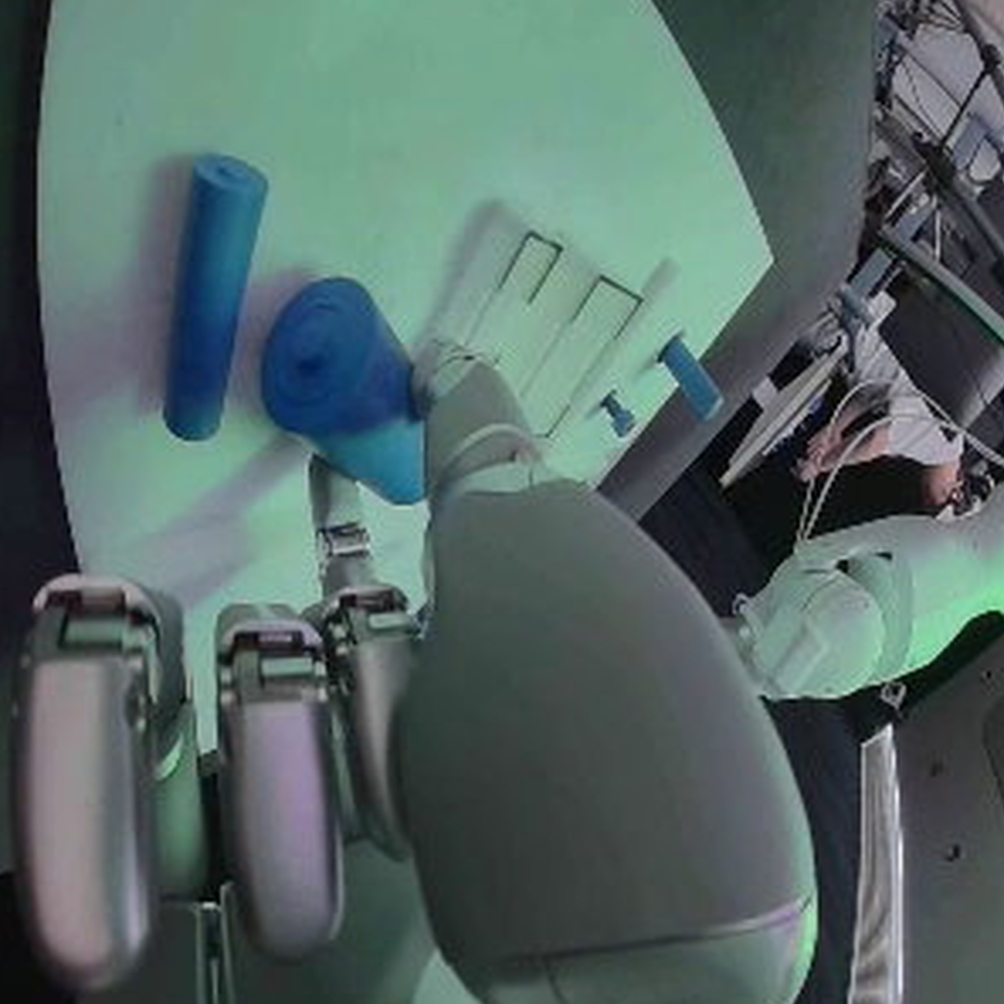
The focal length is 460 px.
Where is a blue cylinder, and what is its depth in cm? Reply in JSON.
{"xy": [208, 290], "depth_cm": 7.4}
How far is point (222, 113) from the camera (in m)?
0.063
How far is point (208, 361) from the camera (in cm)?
8.4
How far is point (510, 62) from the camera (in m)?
0.084
